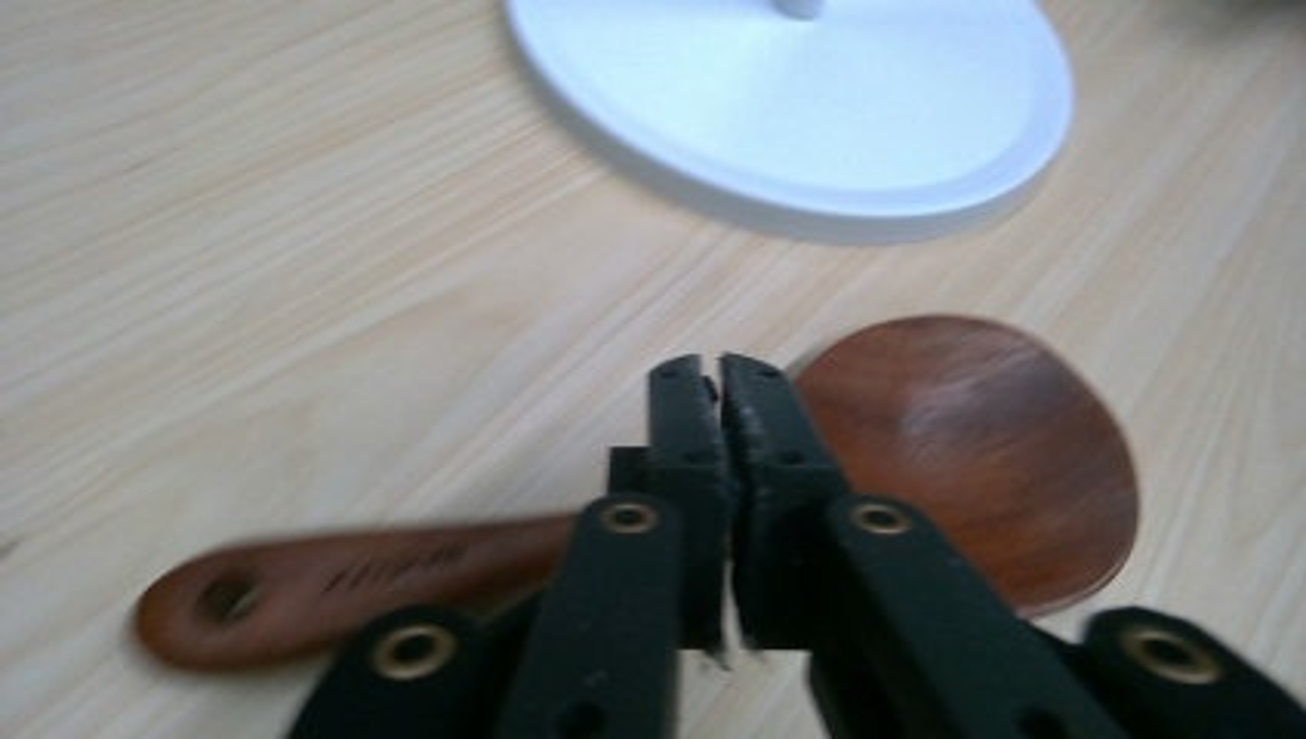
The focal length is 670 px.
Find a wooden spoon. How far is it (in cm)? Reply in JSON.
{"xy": [968, 429], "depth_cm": 16.7}
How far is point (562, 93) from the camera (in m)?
0.205
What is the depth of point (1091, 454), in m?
0.167
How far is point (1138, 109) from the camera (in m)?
0.263
